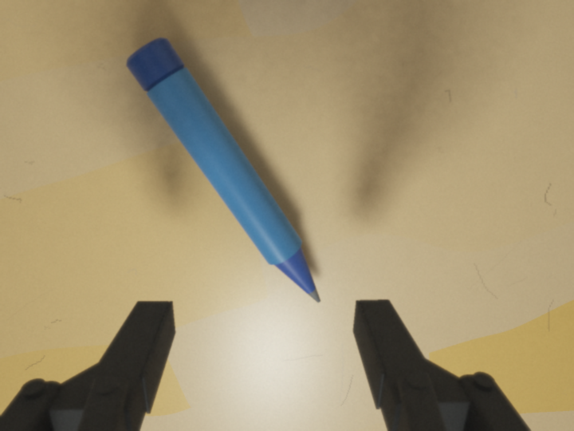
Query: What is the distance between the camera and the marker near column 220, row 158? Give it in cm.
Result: Somewhere near 12.3 cm.
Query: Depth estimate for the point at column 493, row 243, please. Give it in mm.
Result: I'd say 150 mm.
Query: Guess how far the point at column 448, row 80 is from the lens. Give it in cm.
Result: Its depth is about 12.8 cm.
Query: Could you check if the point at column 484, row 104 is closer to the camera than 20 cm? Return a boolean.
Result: true
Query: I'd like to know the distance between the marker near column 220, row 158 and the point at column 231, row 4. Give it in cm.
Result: It comes to 4.4 cm.
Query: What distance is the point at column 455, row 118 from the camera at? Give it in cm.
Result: That's 13.3 cm.
